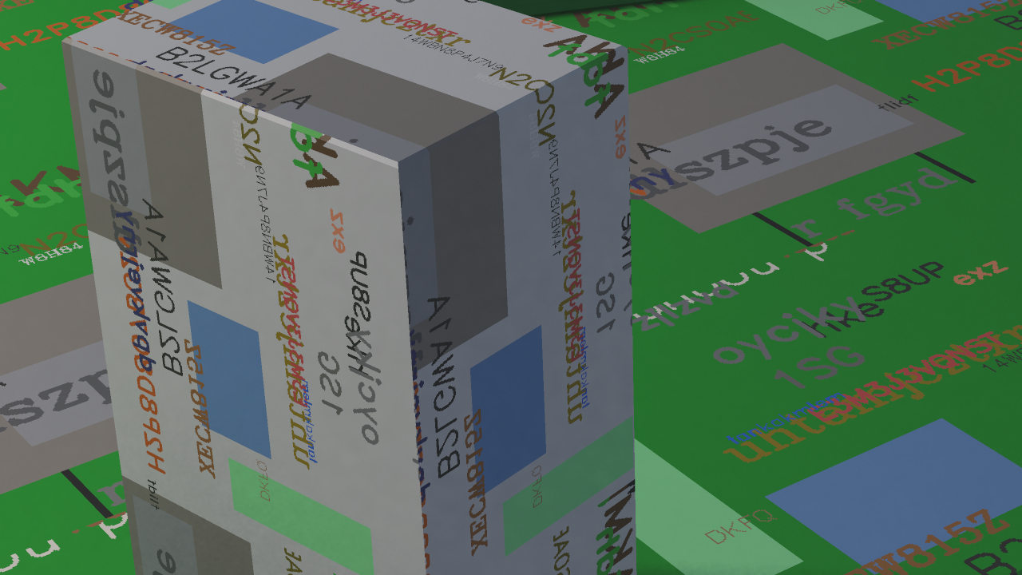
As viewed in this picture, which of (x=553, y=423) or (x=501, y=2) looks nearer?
(x=553, y=423)

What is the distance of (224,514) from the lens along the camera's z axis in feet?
1.718

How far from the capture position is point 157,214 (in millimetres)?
496

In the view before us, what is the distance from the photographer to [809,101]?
82.7 centimetres

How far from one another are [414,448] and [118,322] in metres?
0.086

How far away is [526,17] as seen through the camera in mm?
493

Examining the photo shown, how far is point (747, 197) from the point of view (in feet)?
2.524

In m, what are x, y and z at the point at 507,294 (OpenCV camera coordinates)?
(-0.001, 0.001, 0.475)

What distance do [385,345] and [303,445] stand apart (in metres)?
0.041

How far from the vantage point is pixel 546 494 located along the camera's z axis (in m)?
0.506

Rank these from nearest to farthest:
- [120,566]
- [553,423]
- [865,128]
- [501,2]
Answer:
[553,423]
[120,566]
[865,128]
[501,2]

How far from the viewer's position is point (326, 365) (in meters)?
0.478

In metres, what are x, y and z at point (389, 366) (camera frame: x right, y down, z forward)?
(-0.023, 0.015, 0.464)

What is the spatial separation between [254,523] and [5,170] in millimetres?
321

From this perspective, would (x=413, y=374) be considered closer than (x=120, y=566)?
Yes

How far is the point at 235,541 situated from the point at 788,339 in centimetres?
22.1

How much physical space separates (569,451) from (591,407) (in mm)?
10

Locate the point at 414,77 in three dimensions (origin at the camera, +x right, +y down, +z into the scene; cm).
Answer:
(-1.8, -4.0, 47.1)

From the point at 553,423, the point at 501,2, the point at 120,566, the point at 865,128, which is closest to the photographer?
the point at 553,423

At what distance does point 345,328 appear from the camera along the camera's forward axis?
469 mm

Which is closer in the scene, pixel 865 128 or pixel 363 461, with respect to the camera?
pixel 363 461

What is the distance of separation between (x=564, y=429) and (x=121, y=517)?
17.0 centimetres

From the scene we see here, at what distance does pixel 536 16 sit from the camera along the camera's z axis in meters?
0.897
